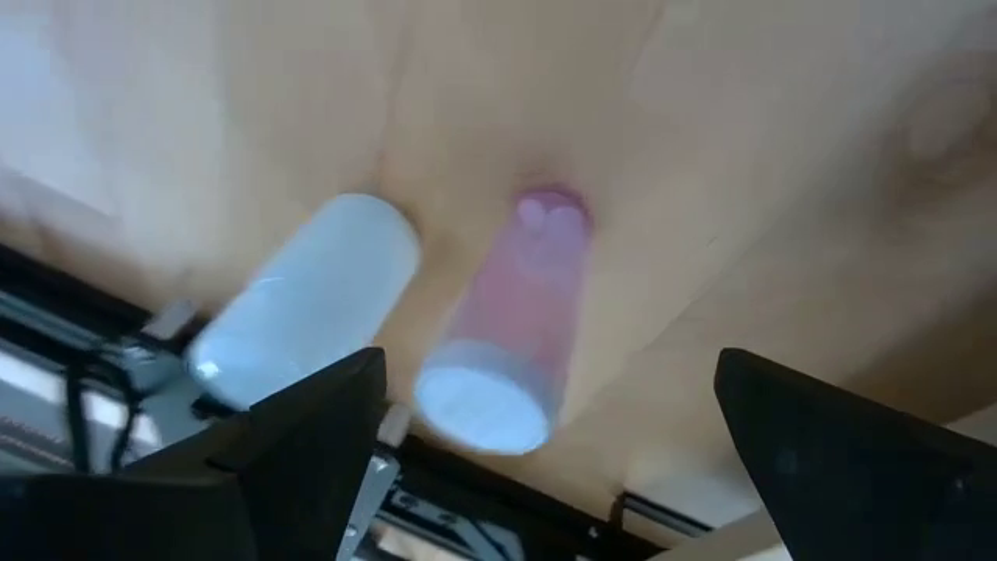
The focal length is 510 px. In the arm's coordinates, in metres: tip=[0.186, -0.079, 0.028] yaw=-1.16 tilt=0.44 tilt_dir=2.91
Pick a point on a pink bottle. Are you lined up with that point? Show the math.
Pink bottle: pixel (493, 376)
Spot straight below the gripper: (549, 373)
Error right in the image ≈ -0.006 m
Error up in the image ≈ 0.018 m
Image right, in the arm's axes = (cos(yaw), sin(yaw)) = (cos(-1.16), sin(-1.16)) = (0.399, -0.917)
Image up, in the arm's axes = (-sin(yaw), cos(yaw)) = (0.917, 0.399)
Move = error right · image right + error up · image up = -0.006 · (0.399, -0.917) + 0.018 · (0.917, 0.399) = (0.014, 0.013) m
New position = tip + move = (0.186, -0.079) + (0.014, 0.013) = (0.200, -0.066) m
Length of the move = √(0.014² + 0.013²) = 0.019 m
Lined up (within 0.02 m)? 0.019 < 0.02, so yes
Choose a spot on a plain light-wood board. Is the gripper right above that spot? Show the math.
Plain light-wood board: pixel (764, 131)
Spot straight below the gripper: (549, 373)
Error right in the image ≈ 0.035 m
Error up in the image ≈ 0.043 m
Image right, in the arm's axes = (cos(yaw), sin(yaw)) = (cos(-1.16), sin(-1.16)) = (0.399, -0.917)
Image up, in the arm's axes = (-sin(yaw), cos(yaw)) = (0.917, 0.399)
Move = error right · image right + error up · image up = 0.035 · (0.399, -0.917) + 0.043 · (0.917, 0.399) = (0.053, -0.015) m
New position = tip + move = (0.186, -0.079) + (0.053, -0.015) = (0.239, -0.094) m
Length of the move = √(0.053² + (-0.015)²) = 0.055 m
Lined up (within 0.02 m)? 0.055 ≥ 0.02, so no
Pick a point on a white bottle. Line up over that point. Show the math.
White bottle: pixel (309, 310)
Spot straight below the gripper: (549, 373)
Error right in the image ≈ -0.057 m
Error up in the image ≈ 0.005 m
Image right, in the arm's axes = (cos(yaw), sin(yaw)) = (cos(-1.16), sin(-1.16)) = (0.399, -0.917)
Image up, in the arm's axes = (-sin(yaw), cos(yaw)) = (0.917, 0.399)
Move = error right · image right + error up · image up = -0.057 · (0.399, -0.917) + 0.005 · (0.917, 0.399) = (-0.018, 0.054) m
New position = tip + move = (0.186, -0.079) + (-0.018, 0.054) = (0.168, -0.025) m
Length of the move = √((-0.018)² + 0.054²) = 0.057 m
Lined up to begin with (within 0.02 m)? 0.057 ≥ 0.02, so no
